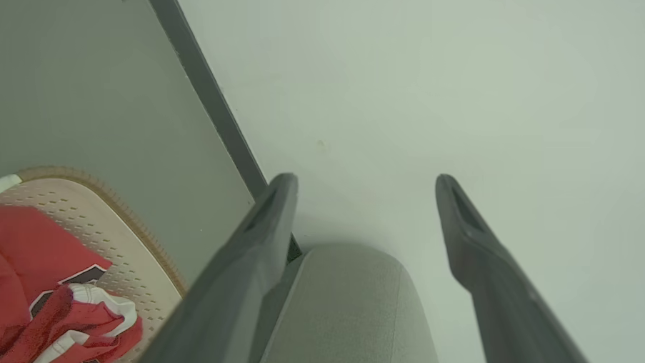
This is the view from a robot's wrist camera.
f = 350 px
nearest pick (the spot at column 577, row 310, the spot at column 501, row 179) - The spot at column 501, row 179
viewer distance to the spot at column 514, row 17 - 0.491 m
the spot at column 100, row 123 camera depth - 0.538 m
camera distance the spot at column 409, row 196 minus the spot at column 563, row 75 - 0.205 m
3D distance between the spot at column 501, row 179 and the spot at column 100, row 123 - 0.682 m
dist the spot at column 577, row 310 to the spot at column 563, row 75 - 0.583 m
